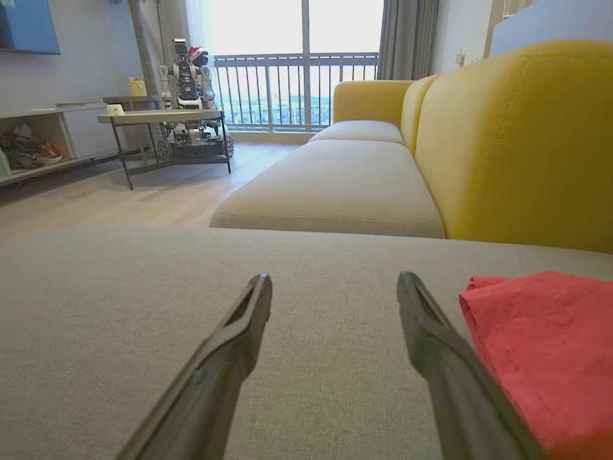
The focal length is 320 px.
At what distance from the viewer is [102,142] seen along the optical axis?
263.3 centimetres

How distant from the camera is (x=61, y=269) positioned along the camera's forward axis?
42.4cm

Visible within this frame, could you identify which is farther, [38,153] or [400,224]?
[38,153]

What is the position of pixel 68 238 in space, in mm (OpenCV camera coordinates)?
(-394, 15, 542)

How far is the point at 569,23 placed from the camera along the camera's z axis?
769 millimetres

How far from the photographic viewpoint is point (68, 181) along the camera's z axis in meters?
2.465

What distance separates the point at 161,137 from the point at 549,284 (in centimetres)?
325.4

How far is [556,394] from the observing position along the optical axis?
0.533ft

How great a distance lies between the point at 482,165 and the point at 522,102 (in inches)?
4.60

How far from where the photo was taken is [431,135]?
1085 millimetres

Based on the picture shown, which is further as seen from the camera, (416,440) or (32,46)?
(32,46)

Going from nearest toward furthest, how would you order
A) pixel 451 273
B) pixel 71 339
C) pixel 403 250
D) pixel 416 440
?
pixel 416 440 → pixel 71 339 → pixel 451 273 → pixel 403 250

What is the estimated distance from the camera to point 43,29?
2.430m

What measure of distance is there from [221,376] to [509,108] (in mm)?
631

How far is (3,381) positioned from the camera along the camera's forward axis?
260 mm

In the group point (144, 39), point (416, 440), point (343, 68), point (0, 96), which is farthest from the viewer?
point (343, 68)

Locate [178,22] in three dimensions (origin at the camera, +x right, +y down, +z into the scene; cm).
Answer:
(-139.2, -226.8, 367.5)

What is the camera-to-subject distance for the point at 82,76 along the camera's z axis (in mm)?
2787

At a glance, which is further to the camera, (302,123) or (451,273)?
(302,123)

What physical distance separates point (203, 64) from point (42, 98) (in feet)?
4.702

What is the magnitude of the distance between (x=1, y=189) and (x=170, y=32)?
95.53 inches

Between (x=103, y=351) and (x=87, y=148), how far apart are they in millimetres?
2745

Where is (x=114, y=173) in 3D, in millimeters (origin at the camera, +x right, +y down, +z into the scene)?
(-1519, -443, 2636)
